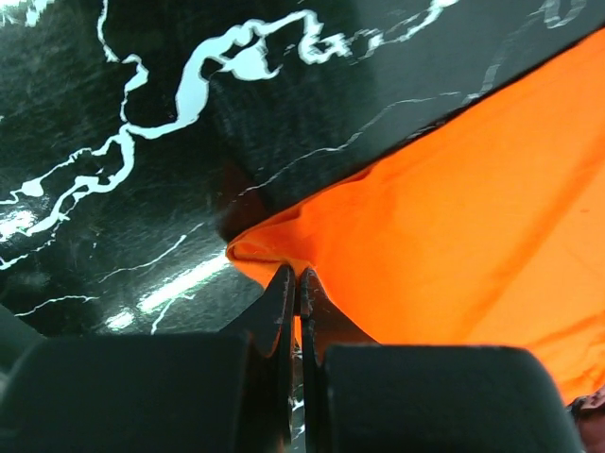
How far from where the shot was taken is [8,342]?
0.167 meters

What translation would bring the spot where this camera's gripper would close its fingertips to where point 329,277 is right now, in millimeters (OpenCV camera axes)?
(18, 11, 87)

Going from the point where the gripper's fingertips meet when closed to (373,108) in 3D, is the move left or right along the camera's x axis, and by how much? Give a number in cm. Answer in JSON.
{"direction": "right", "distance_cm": 3.7}

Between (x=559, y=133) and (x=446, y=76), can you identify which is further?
(x=559, y=133)

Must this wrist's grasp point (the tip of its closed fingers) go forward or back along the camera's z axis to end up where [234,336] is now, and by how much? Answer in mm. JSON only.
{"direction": "back", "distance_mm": 114}

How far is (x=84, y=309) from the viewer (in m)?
0.174

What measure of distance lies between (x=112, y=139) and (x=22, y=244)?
0.058 metres

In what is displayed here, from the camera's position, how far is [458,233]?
264 mm

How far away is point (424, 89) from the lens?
0.628ft

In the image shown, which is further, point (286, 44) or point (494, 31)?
point (494, 31)

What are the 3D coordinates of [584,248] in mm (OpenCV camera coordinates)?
(273, 18, 354)

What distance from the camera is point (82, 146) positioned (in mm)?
141

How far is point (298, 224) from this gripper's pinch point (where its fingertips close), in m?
0.056

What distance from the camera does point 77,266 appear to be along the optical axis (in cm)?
16.3

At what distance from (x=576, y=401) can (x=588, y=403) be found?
30 mm

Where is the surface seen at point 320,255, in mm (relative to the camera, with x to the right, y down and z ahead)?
(10, 15, 223)

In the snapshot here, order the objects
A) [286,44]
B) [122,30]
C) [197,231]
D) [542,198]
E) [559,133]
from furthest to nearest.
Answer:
[542,198] → [559,133] → [197,231] → [286,44] → [122,30]

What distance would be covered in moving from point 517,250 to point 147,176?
289mm

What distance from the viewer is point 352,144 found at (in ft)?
0.623

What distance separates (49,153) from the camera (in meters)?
0.137

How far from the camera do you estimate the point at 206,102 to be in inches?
5.95

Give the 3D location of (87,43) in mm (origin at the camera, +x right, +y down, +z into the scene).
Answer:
(-75, -65, 126)

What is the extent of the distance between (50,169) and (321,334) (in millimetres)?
126

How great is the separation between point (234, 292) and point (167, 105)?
4.12 inches

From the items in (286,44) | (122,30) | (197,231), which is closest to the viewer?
(122,30)

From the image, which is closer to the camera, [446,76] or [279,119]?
[279,119]

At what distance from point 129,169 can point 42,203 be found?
3.6 centimetres
